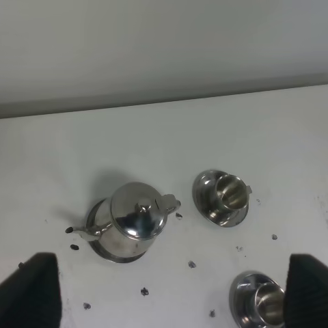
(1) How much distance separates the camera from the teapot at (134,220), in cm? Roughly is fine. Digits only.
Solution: 47
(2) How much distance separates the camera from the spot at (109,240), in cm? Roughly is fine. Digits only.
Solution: 50
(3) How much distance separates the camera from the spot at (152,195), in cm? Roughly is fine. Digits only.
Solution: 50
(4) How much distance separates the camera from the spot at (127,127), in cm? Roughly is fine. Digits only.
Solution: 65
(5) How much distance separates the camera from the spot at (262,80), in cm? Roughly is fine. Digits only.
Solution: 86
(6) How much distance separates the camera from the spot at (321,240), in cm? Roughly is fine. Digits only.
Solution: 70
